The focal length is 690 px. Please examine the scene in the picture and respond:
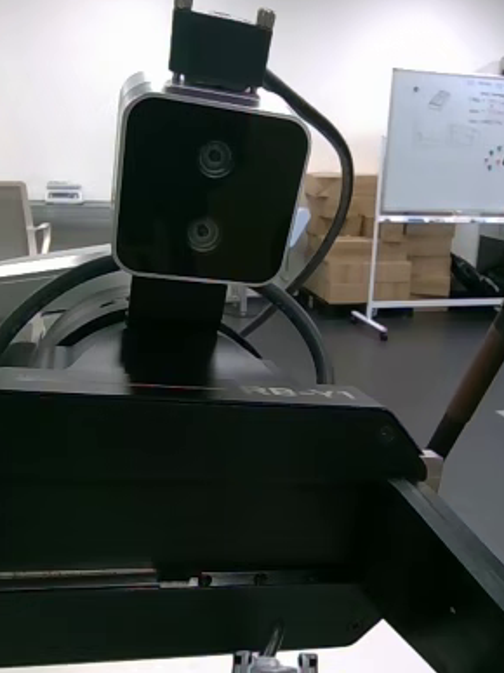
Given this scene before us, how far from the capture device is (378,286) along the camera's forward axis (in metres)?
4.952

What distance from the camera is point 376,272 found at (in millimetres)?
4925

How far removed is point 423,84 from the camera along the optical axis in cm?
426.1

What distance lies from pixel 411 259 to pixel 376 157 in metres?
0.772

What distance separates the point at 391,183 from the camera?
14.387ft

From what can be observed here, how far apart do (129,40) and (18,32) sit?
0.650 meters

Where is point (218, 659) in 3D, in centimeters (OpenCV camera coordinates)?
(-3.2, 30.6, 62.2)

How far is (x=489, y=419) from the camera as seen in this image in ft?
10.705

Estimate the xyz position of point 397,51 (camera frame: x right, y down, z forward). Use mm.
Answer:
(1010, -1966, 4860)

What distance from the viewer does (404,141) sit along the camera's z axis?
4.326 metres

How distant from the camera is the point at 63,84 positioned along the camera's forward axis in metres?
4.379

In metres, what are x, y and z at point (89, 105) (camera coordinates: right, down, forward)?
(-1.008, -1.433, 4.437)

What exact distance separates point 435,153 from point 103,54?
215.3 cm

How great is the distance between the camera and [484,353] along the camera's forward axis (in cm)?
104.4

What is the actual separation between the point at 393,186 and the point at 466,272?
133.5 centimetres

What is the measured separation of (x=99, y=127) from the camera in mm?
4487
